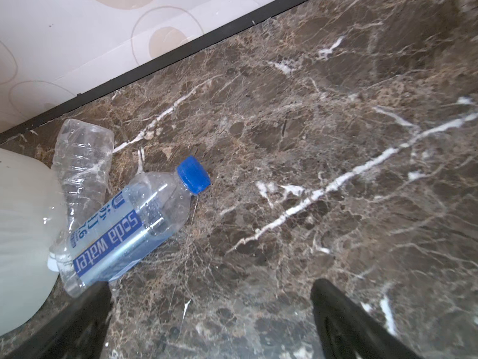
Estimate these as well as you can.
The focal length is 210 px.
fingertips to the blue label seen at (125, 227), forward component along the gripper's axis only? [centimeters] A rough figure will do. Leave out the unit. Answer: 8
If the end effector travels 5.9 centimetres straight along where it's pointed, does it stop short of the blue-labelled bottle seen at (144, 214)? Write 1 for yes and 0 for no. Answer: 1
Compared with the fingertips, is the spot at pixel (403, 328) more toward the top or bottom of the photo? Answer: bottom
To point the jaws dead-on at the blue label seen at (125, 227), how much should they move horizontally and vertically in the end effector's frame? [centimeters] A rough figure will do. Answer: 7 left, 3 down
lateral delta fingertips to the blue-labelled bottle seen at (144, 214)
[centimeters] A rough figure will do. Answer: 6 left
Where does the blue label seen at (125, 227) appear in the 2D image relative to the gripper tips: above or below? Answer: above
